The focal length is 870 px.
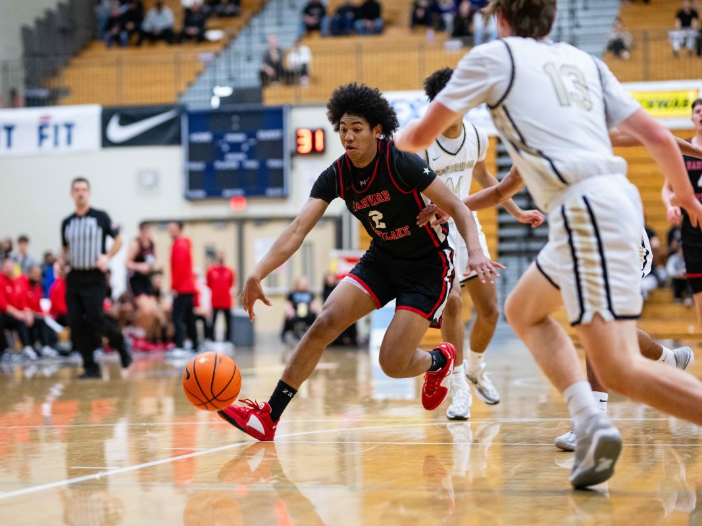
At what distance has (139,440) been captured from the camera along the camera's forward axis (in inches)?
191

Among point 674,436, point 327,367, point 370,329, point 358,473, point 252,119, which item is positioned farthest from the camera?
point 252,119

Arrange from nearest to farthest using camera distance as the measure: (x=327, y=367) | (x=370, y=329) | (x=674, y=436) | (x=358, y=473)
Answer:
(x=358, y=473) → (x=674, y=436) → (x=327, y=367) → (x=370, y=329)

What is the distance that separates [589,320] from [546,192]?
0.51 meters

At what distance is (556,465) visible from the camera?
386cm

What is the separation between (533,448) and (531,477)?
2.52ft

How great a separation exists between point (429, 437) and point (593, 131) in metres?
2.15

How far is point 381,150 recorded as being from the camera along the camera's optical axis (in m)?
4.63

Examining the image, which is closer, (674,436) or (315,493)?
(315,493)

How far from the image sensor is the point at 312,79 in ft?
65.3

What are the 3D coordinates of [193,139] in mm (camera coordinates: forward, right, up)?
(19452, -3511, 2769)

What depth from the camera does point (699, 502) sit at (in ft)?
10.1

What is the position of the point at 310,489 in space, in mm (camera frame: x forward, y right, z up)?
(3377, -158, -879)

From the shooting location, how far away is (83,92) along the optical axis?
2112cm

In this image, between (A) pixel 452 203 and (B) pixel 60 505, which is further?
(A) pixel 452 203

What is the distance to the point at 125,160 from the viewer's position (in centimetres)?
1998

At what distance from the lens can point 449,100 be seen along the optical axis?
327 cm

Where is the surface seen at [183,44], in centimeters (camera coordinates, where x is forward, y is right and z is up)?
(2269, -435, 570)

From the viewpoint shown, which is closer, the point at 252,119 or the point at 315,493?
the point at 315,493

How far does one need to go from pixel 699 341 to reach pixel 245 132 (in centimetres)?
1028

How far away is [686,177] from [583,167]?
1.46 ft

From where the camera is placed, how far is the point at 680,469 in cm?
372

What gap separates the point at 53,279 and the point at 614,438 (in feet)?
49.5
